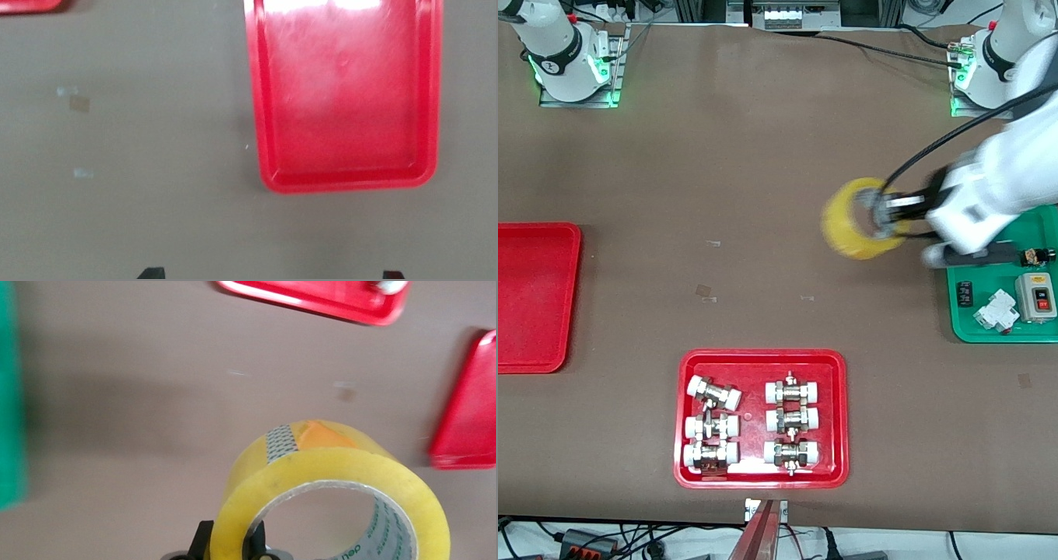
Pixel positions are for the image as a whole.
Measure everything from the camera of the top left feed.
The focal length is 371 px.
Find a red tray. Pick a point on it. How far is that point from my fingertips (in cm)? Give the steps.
Where the fingertips would meet: at (277, 278), depth ≈ 16.4 cm
Red tray: at (257, 85), depth ≈ 51.7 cm
Ahead = object depth - fingertip depth = 51.7 - 16.4 = 35.3 cm
Right of the fingertips ≈ -5.2 cm
Down from the fingertips ≈ -14.2 cm
Straight-line distance = sqrt(ahead^2 + right^2 + down^2) = sqrt(35.3^2 + (-5.2)^2 + (-14.2)^2) = 38.4 cm
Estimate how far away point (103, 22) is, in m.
0.527
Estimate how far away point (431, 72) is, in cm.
51.1
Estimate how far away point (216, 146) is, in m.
0.574
